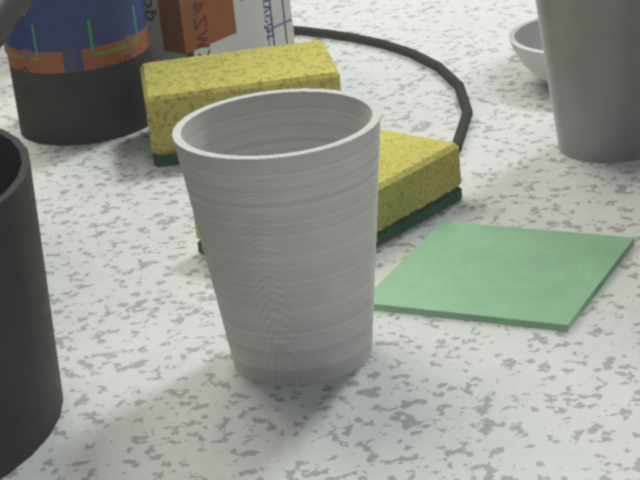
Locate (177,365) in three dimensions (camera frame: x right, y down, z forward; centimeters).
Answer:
(-5.5, 4.8, 70.7)

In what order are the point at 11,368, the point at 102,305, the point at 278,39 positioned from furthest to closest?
1. the point at 278,39
2. the point at 102,305
3. the point at 11,368

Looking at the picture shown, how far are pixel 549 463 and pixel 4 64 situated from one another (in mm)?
604

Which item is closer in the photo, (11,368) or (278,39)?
(11,368)

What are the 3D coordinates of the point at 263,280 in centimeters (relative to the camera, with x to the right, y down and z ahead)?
(-2.0, 1.5, 65.9)

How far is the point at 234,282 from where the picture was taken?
2.185ft

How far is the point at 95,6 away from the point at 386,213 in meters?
0.231

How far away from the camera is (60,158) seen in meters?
0.946

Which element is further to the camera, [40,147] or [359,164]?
[40,147]

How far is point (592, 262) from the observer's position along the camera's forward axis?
0.750 metres

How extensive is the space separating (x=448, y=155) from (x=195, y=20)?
0.231 meters

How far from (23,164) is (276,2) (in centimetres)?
42.0

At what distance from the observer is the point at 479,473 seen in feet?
1.995

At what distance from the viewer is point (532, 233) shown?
785mm

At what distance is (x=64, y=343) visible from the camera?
73.5 centimetres

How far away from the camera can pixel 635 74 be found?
2.759ft

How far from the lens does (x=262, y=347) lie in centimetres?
67.5
